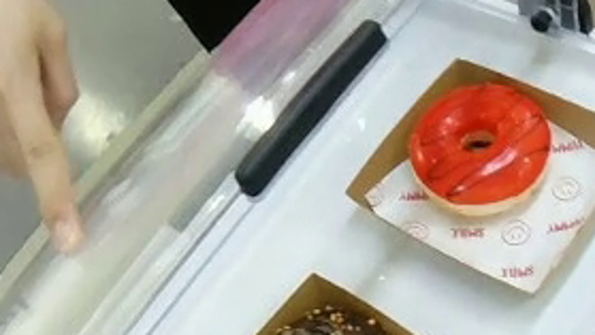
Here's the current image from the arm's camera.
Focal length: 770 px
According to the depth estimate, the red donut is 49.1 cm from the camera.
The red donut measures 8.8 cm across.
